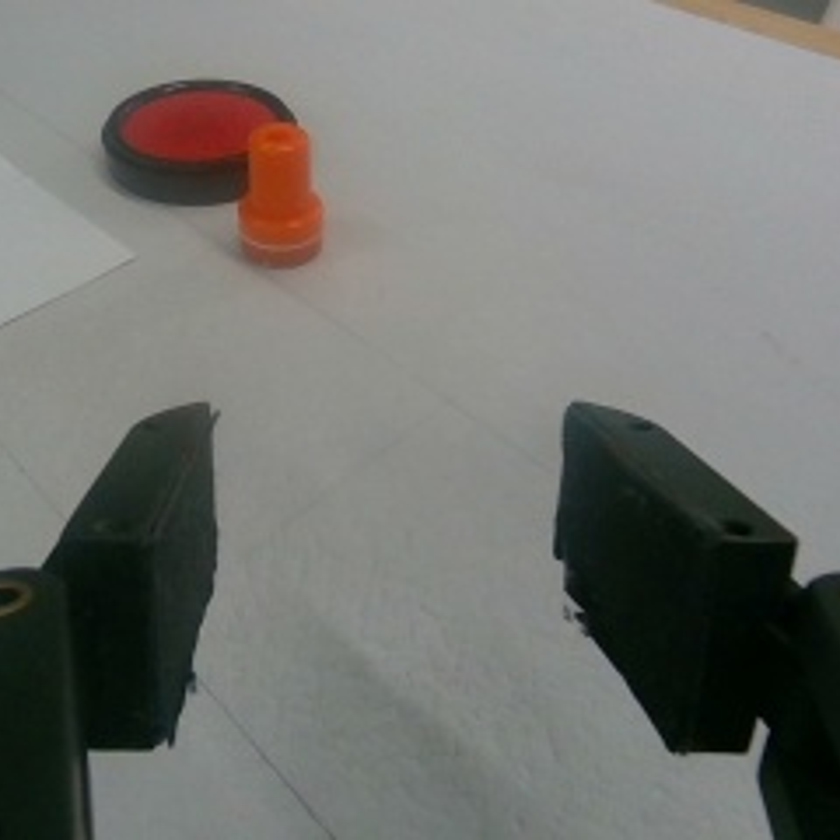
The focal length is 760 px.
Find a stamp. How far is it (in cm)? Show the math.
Location: (281, 197)
Opposite edges: (281, 124), (281, 267)
Size in pixels = 267 − 124 = 143 px
Actual size ≈ 4.1 cm
Depth = focal length × actual size ÷ size in pixels = 760 × 4.1 ÷ 143 = 21.8 cm
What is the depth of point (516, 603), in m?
0.157
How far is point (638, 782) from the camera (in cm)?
13.4
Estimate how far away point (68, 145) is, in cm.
28.6
